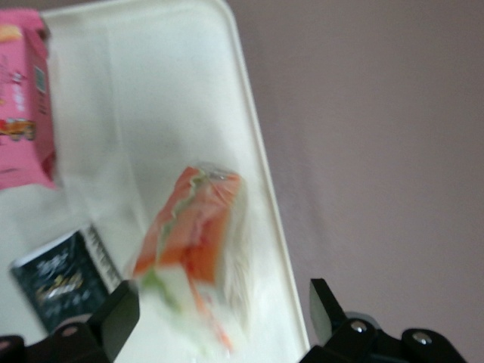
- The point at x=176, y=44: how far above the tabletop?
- 0.0 cm
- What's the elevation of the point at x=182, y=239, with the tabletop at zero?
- 9.3 cm
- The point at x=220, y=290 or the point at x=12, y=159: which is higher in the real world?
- The point at x=220, y=290
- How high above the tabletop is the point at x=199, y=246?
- 9.6 cm
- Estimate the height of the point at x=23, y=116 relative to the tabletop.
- 3.5 cm
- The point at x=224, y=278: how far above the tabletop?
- 9.8 cm
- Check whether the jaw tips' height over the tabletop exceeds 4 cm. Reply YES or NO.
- YES
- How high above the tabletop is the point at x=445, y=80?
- 0.0 cm
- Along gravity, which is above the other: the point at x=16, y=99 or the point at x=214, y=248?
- The point at x=214, y=248
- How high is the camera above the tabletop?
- 23.6 cm
